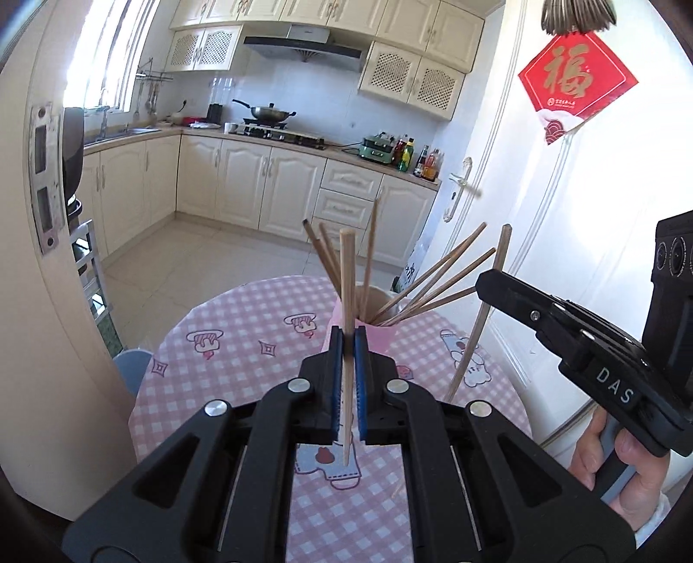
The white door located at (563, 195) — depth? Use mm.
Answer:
439 mm
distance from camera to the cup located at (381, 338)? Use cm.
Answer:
29.4 cm
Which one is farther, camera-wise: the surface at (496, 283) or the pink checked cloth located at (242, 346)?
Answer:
The pink checked cloth located at (242, 346)
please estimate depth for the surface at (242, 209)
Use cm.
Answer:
192.6 cm
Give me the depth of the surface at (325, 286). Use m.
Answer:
0.506 m
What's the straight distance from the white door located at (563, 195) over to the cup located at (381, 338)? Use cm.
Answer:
52.2 cm
